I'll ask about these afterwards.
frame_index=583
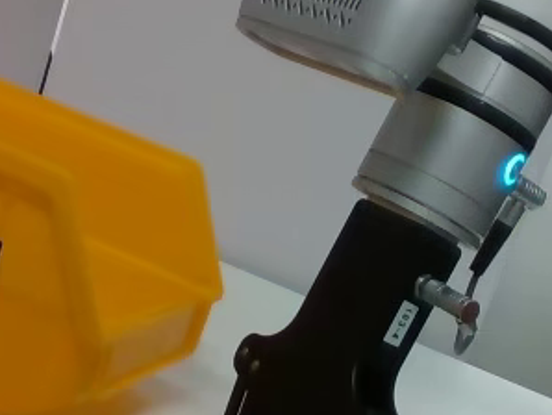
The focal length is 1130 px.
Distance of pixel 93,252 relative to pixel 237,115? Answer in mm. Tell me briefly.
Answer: Roughly 322 millimetres in a straight line.
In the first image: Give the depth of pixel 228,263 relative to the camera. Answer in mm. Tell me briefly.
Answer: It's about 916 millimetres away.
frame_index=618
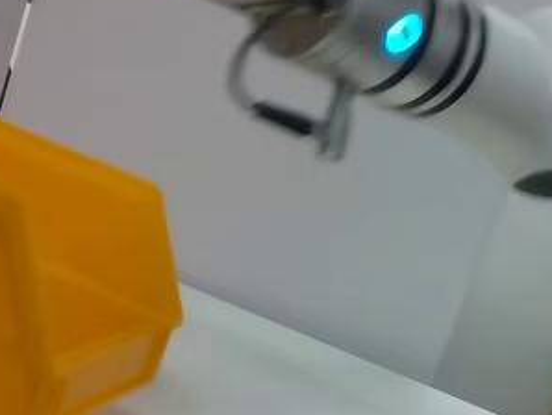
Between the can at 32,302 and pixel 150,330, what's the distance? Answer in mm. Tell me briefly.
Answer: Straight line: 104 millimetres.
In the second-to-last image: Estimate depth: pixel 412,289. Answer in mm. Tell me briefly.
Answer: 410 millimetres or so.
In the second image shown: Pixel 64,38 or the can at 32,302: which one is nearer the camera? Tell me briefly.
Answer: The closer one is the can at 32,302.
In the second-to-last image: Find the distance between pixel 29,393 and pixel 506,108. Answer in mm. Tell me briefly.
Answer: My estimate is 233 millimetres.
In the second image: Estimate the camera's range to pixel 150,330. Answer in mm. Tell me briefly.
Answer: Roughly 545 millimetres.
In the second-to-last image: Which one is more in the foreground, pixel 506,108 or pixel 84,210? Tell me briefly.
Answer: Pretty sure it's pixel 506,108.
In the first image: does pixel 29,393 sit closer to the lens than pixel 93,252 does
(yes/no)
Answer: yes
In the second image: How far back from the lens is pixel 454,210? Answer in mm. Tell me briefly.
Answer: Roughly 850 millimetres.
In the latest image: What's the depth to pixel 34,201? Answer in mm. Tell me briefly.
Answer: The camera is 584 millimetres from pixel 34,201.
